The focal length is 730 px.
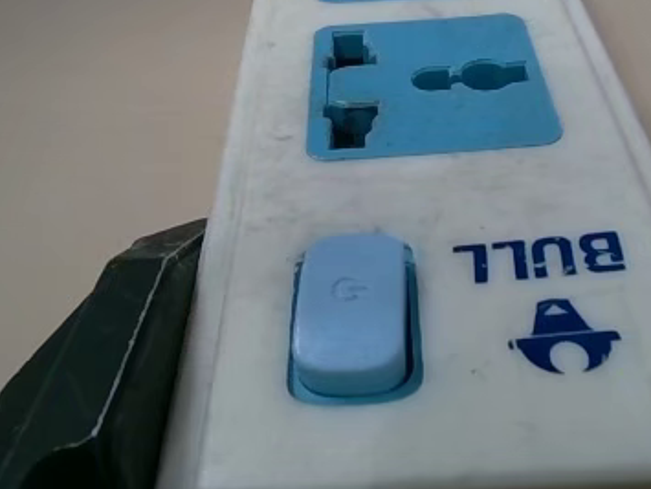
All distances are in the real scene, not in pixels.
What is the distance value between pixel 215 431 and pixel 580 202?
4.5 cm

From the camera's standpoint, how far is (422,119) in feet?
0.298

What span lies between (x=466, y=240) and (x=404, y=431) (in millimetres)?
22

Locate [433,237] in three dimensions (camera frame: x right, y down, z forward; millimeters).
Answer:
(12, -1, 77)

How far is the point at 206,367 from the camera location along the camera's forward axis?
70mm

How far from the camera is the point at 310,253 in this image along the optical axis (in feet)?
0.238

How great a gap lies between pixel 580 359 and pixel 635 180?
25 mm

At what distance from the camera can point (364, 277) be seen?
0.070 metres

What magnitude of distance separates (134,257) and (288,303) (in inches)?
0.67

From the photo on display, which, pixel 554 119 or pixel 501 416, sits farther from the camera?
pixel 554 119

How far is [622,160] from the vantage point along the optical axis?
0.269 ft

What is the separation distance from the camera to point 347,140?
0.314 ft

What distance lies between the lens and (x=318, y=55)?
0.338ft

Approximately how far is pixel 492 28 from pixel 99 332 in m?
0.070

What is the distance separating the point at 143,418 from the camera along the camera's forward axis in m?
0.066

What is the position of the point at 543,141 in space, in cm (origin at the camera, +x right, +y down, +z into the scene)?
(2.7, -1.2, 8.6)

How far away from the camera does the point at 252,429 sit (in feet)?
0.215

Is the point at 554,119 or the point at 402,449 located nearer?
the point at 402,449

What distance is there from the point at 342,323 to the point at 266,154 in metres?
0.030

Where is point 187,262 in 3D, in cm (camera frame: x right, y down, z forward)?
(-1.5, 0.2, 8.1)
